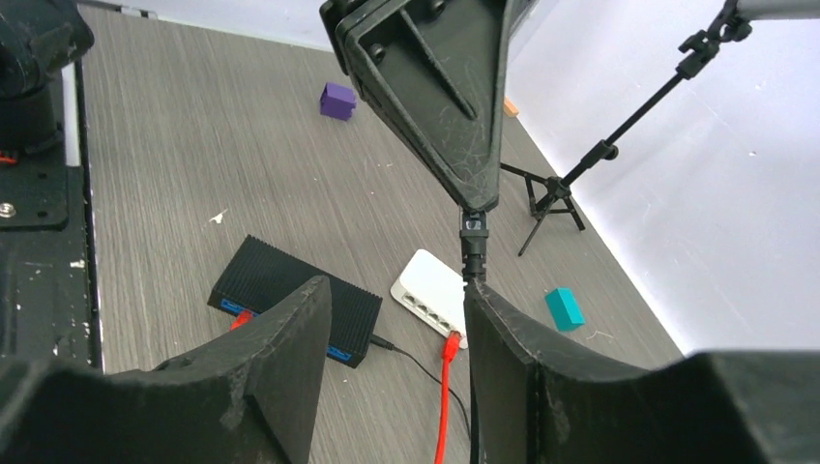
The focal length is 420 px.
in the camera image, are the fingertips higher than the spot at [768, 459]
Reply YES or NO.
YES.
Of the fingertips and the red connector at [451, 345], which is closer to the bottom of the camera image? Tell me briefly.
The red connector at [451, 345] is nearer the bottom of the camera image than the fingertips.
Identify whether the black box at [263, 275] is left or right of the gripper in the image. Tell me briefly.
Looks like left.
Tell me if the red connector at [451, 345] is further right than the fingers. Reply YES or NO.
YES
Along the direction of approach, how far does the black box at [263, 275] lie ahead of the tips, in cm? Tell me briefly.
Looks like 12.5 cm.
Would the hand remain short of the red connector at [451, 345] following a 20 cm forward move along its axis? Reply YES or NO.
NO
